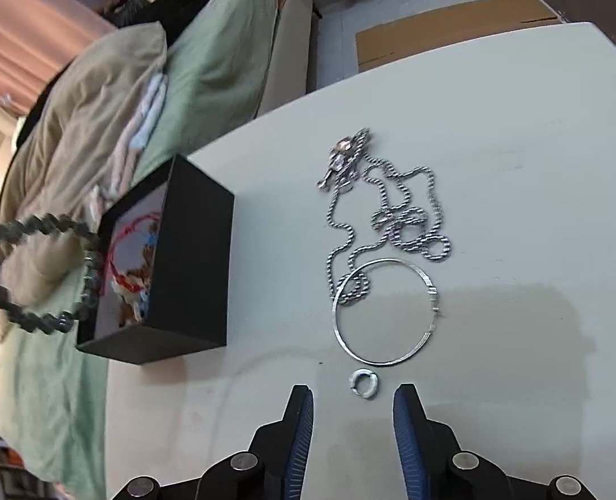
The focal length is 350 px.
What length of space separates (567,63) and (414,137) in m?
0.116

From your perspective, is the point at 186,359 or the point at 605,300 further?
the point at 186,359

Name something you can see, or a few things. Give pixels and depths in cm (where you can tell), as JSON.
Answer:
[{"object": "silver chain necklace", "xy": [390, 207]}, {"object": "bracelet", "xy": [46, 270]}, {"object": "box", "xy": [199, 236], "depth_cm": 21.0}, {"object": "silver bangle", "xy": [385, 312]}, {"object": "white table", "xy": [571, 202], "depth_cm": 12.3}, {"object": "small silver ring", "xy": [363, 382]}]

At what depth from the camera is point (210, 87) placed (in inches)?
21.20

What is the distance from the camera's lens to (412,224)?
0.541ft

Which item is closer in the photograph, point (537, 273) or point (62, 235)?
point (537, 273)

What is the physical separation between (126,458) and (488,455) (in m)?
0.262

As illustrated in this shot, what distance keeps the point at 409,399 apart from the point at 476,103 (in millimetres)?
166

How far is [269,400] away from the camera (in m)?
0.168

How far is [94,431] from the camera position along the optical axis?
0.265 metres

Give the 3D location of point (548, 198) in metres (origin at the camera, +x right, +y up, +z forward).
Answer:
(0.107, 0.028, 0.130)

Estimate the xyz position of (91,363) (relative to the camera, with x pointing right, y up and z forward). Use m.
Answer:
(-0.236, -0.108, 0.305)

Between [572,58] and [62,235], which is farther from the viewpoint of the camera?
[62,235]

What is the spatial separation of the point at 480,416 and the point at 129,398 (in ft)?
0.838

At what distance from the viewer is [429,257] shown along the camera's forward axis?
0.496 feet

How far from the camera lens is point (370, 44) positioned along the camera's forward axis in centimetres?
104.0

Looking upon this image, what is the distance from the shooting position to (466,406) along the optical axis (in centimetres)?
11.6

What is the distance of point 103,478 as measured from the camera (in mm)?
236
